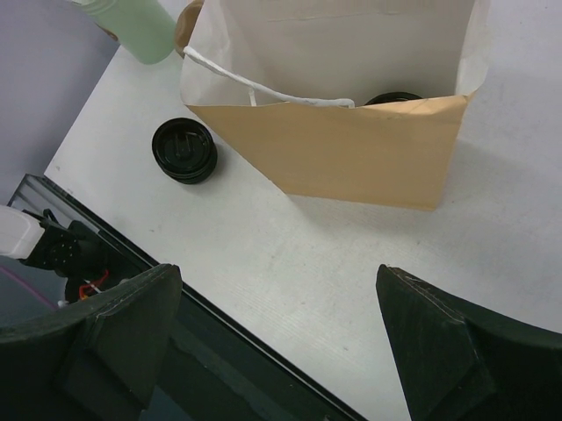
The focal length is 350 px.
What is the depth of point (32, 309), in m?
0.65
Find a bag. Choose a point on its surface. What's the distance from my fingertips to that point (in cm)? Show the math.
Where the fingertips would meet: at (272, 252), depth ≈ 14.9 cm
Bag: at (262, 57), depth ≈ 36.3 cm
Ahead = object depth - fingertip depth = 36.3 - 14.9 = 21.4 cm
Right of the fingertips ≈ -1.5 cm
Down from the fingertips ≈ -17.9 cm
Total distance = sqrt(ahead^2 + right^2 + down^2) = sqrt(21.4^2 + (-1.5)^2 + (-17.9)^2) = 27.9 cm
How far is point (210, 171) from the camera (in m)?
0.55
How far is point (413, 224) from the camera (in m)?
0.45
